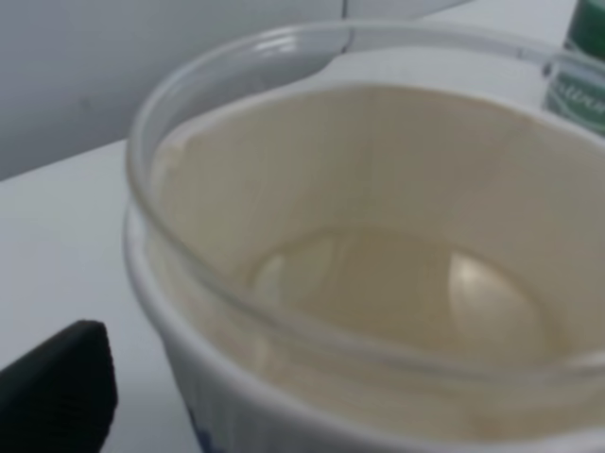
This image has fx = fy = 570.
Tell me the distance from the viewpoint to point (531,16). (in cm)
41.3
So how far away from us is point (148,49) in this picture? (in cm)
30.9
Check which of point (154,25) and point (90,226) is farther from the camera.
point (154,25)
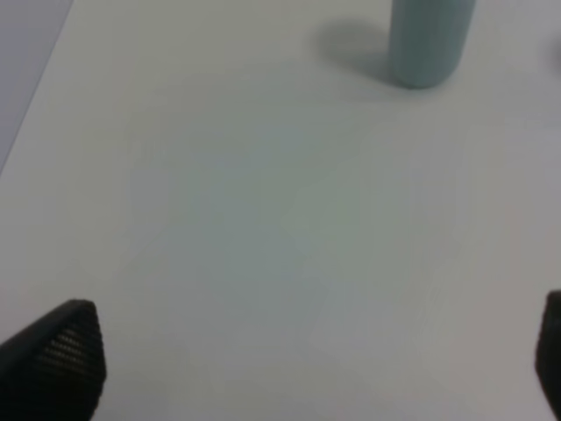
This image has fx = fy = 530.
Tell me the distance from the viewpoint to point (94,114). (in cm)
48.6
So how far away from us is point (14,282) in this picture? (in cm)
37.9
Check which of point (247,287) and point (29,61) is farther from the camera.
point (29,61)
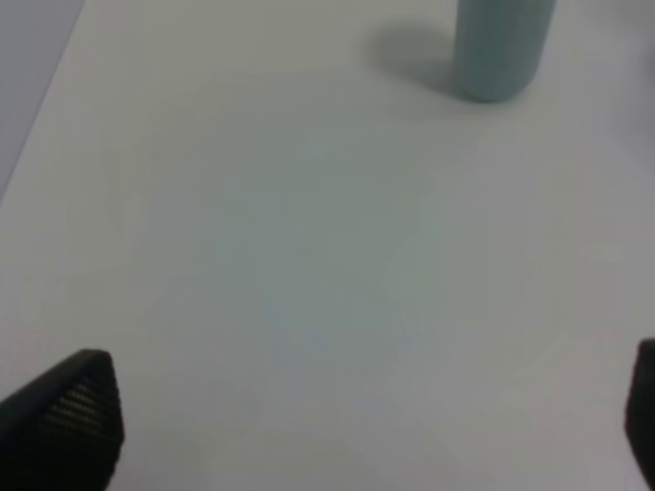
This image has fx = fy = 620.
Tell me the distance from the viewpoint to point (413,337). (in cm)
35.1
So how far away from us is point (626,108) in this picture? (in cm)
45.0
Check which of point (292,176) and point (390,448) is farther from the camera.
point (292,176)
